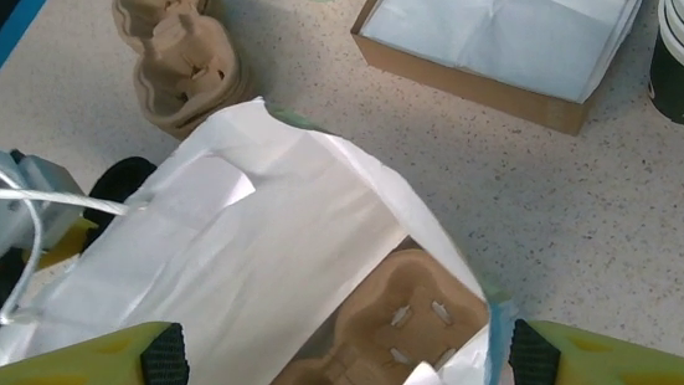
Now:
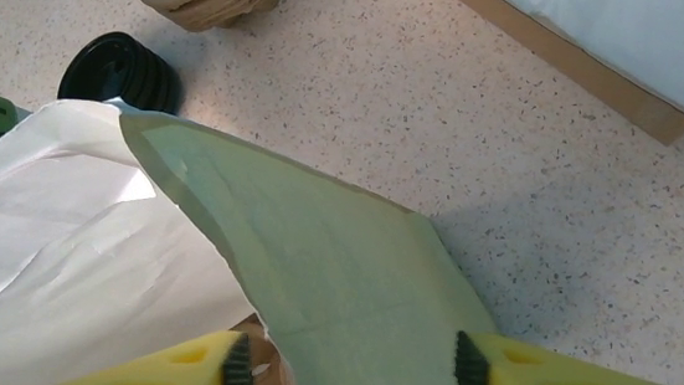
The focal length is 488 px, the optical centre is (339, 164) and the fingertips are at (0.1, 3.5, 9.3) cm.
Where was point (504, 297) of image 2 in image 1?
[499, 281]
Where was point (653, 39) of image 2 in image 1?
[539, 63]
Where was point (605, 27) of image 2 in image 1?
[506, 64]
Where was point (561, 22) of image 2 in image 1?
[476, 67]
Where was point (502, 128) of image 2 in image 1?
[457, 156]
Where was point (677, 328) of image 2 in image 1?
[629, 262]
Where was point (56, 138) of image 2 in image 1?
[208, 144]
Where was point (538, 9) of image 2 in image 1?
[457, 63]
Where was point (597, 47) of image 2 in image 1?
[505, 77]
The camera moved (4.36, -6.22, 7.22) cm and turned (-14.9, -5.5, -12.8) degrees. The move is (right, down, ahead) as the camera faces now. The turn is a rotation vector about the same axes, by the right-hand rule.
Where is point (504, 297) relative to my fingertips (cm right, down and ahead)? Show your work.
Same point in image 1: (499, 281)
Lens distortion: small
With the camera's turn undone = (499, 281) rotated by (14.9, 5.5, 12.8) degrees = (529, 192)
Disparity in y = 192 - 297 = -105 px
Pixels from centre = 192 - 164 = 28 px
Depth = (focal length · move down - pixels from centre · move ahead) / disparity = (488 · (-6.22) - 28 · 7.22) / (-105) = (-3035.36 - 202.16) / (-105) = -3237.52 / (-105) = 30.8 cm
Right of the camera = (x - centre x) · depth / focal length = (504 - 339) · 30.8 / 488 = 10.4 cm
Down from the camera = (y - centre y) · depth / focal length = (297 - 164) · 30.8 / 488 = 8.4 cm
From the fingertips = (right, down, depth) - fingertips = (10.4, 8.4, 30.8) - (0.1, 3.5, 9.3) = (10.3, 4.9, 21.5) cm
Between the fingers? no
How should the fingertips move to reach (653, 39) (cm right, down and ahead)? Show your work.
Same point in image 1: (539, 63)
Lens distortion: small
With the camera's turn undone = (539, 63) rotated by (14.9, 5.5, 12.8) degrees = (651, -27)
Disparity in y = -27 - 39 = -66 px
Pixels from centre = -27 - 164 = -191 px
Depth = (focal length · move down - pixels from centre · move ahead) / disparity = (488 · (-6.22) - (-191) · 7.22) / (-66) = (-3035.36 - (-1379.02)) / (-66) = -1656.34 / (-66) = 25.1 cm
Right of the camera ≈ 16.4 cm
Down from the camera ≈ -6.5 cm
From the fingertips = (right, down, depth) - fingertips = (16.4, -6.5, 25.1) - (0.1, 3.5, 9.3) = (16.3, -10.0, 15.8) cm
Between the fingers? no
